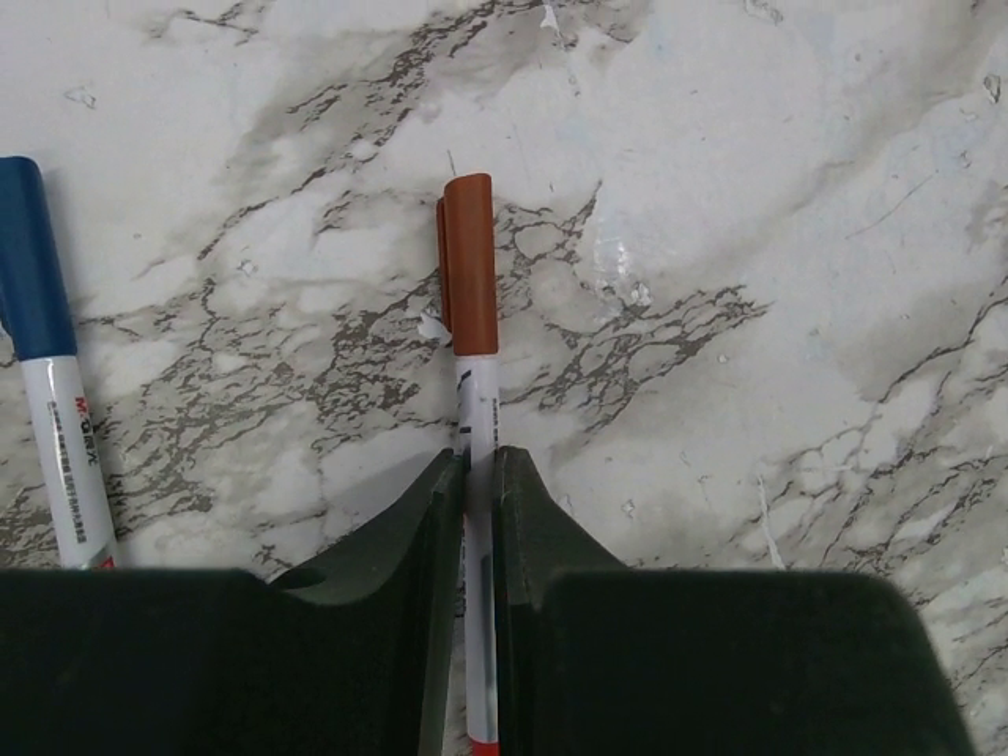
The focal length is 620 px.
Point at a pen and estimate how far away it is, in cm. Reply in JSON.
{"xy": [37, 322], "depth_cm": 12.9}
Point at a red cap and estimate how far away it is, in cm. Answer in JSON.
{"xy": [466, 274], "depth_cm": 14.1}
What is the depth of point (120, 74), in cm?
13.9
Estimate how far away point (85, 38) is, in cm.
13.8
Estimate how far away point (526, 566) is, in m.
0.078
